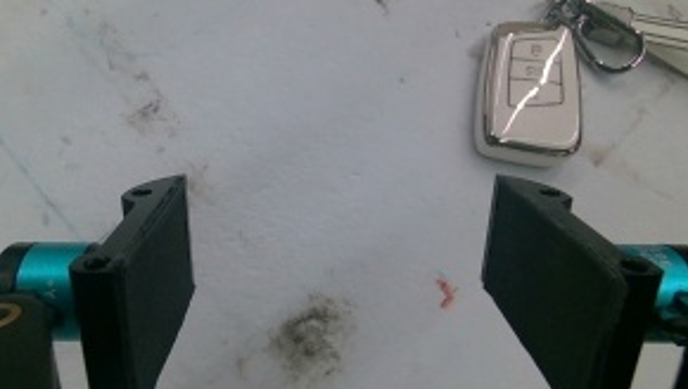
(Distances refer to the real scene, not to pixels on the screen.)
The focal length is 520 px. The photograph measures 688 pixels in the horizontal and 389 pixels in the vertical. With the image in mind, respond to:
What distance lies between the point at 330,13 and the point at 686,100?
0.546 ft

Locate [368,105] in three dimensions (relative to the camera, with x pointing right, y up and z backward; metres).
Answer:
(0.010, 0.038, -0.222)

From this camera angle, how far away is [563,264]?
0.09m

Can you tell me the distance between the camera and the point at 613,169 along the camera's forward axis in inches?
9.04

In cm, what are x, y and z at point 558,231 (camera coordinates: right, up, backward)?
(3.5, -0.6, -8.9)

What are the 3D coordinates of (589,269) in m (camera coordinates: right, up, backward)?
(0.037, -0.011, -0.081)

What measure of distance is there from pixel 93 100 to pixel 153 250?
0.15 meters

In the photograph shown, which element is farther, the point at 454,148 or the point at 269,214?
the point at 454,148

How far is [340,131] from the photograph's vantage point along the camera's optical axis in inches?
8.49

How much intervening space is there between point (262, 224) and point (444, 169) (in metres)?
0.08

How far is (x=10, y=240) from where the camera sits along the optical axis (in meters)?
0.18

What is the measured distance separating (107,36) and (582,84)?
21.2cm

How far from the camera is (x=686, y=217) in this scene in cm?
22.7

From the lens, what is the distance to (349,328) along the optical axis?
0.19 metres

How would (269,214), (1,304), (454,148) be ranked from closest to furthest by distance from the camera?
1. (1,304)
2. (269,214)
3. (454,148)

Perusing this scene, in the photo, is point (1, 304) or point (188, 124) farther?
point (188, 124)

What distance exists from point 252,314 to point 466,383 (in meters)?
0.08

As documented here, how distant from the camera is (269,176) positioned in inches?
8.00

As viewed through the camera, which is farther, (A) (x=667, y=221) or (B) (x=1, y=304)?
(A) (x=667, y=221)

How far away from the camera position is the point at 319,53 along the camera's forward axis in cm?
22.8

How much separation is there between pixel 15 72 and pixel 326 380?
6.93 inches

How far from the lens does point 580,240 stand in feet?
0.28

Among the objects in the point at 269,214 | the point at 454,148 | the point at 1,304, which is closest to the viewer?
the point at 1,304
